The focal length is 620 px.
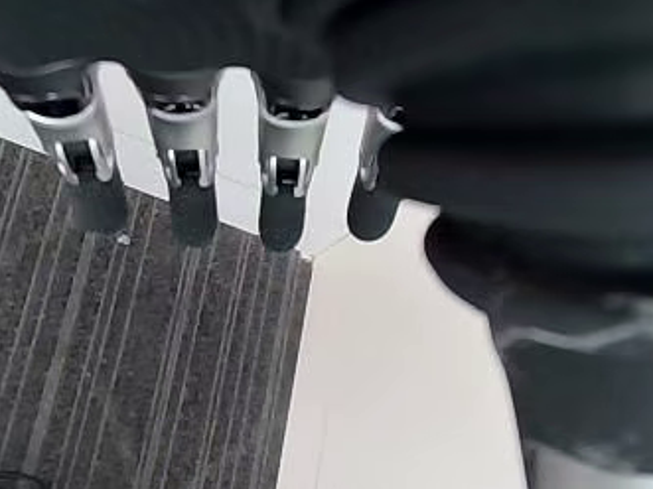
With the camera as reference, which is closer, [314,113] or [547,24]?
[547,24]

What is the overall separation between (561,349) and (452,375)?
431 mm

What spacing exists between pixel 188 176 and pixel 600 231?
0.445ft

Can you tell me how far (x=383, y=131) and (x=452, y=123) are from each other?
0.149 ft

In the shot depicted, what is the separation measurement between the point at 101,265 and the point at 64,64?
2.004ft

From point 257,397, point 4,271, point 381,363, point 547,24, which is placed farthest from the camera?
point 257,397

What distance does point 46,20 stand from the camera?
0.249ft

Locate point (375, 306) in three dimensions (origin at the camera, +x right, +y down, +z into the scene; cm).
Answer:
(5.0, 6.2, 61.4)

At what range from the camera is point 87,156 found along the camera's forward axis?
148 millimetres

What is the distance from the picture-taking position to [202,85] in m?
0.137

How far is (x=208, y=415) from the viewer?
25.91 inches

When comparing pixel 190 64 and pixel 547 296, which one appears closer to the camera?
pixel 547 296

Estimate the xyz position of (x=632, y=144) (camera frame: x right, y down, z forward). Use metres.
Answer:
(0.021, -0.007, 0.046)

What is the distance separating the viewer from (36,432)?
573 millimetres

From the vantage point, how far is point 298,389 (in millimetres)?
706

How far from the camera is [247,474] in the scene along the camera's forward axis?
0.657 meters

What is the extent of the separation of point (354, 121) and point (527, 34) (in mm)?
515

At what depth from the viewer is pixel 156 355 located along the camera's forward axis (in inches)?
25.73

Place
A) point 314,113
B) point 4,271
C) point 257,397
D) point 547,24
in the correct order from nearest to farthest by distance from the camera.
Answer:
point 547,24
point 314,113
point 4,271
point 257,397

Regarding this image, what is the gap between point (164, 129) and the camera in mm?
151

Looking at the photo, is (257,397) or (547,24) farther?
(257,397)

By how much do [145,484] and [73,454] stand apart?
0.256 feet

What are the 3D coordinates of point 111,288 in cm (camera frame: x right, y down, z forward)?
(-23.0, 4.8, 65.6)
